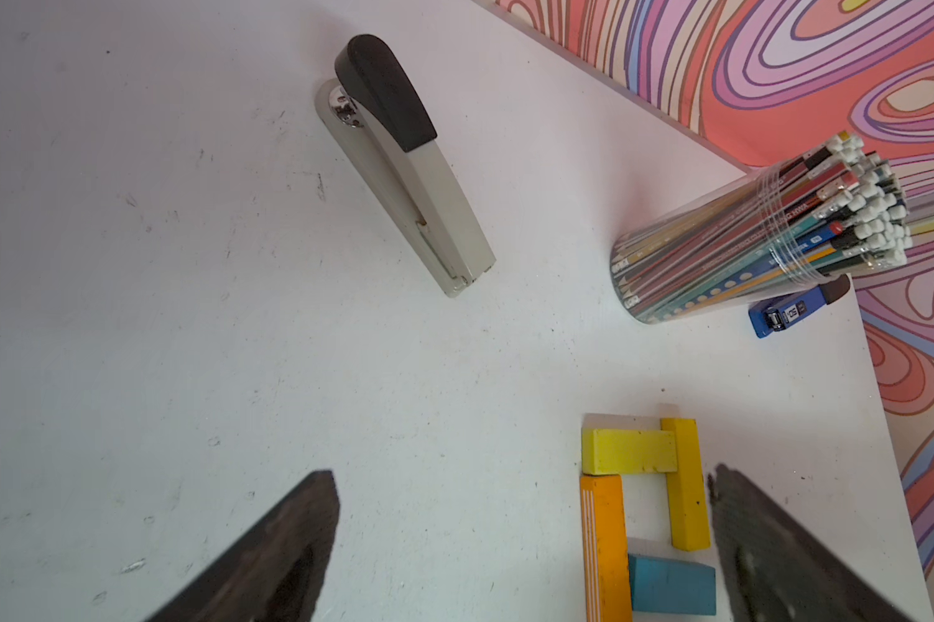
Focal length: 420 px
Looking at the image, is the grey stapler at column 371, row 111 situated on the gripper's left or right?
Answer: It's left for the grey stapler at column 371, row 111.
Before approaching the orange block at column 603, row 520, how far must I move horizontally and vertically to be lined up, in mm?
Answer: The move is 55 millimetres to the right and 187 millimetres down.
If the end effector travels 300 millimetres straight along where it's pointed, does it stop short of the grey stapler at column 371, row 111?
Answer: No.
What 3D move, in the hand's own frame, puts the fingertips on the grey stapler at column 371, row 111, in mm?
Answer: Using the gripper's own axes, the move from the fingertips to the grey stapler at column 371, row 111 is 83 millimetres to the left, 52 millimetres up and 180 millimetres forward.
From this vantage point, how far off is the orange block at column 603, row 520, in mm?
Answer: The camera is 282 millimetres from the orange block at column 603, row 520.
